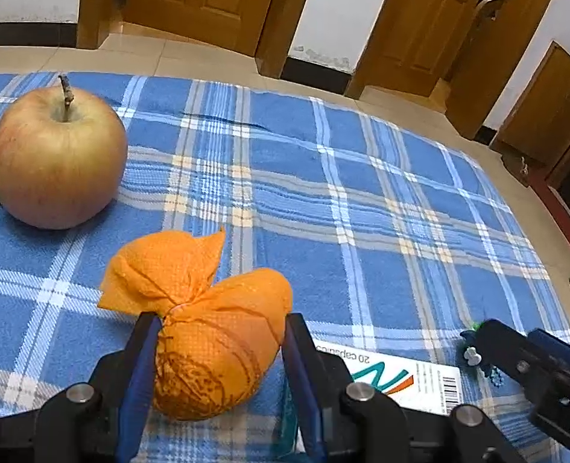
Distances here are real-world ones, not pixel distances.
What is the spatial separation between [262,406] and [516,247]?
0.947ft

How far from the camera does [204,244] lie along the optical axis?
133mm

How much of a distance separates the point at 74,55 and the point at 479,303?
5.677 ft

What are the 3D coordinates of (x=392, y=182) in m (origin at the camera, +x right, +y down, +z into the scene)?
(0.087, -0.038, 0.286)

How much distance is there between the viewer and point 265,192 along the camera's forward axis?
0.739ft

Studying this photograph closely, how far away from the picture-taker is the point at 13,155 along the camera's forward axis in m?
0.12

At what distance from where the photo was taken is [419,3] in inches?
68.52

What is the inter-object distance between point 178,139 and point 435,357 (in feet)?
0.68

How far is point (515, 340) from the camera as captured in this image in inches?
5.63

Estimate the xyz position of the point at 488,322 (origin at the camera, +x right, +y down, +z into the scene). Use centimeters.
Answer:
(10.2, 4.4, 16.1)

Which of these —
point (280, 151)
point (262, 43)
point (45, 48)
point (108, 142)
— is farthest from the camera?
point (262, 43)

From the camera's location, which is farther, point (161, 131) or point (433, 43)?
point (433, 43)

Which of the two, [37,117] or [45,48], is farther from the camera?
[45,48]

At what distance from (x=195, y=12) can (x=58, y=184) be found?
1.91 meters

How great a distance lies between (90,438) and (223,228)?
0.14 m

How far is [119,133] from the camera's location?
0.15m

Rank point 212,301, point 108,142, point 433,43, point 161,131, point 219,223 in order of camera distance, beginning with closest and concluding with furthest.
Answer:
point 212,301
point 108,142
point 219,223
point 161,131
point 433,43

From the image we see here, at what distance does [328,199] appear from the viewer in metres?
0.24

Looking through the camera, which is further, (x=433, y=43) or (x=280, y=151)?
(x=433, y=43)

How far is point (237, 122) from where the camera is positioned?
10.47 inches

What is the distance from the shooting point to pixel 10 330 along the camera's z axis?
117 millimetres

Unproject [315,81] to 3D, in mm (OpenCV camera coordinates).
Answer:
(171, -744, 1743)

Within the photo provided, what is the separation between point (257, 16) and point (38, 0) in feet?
3.51
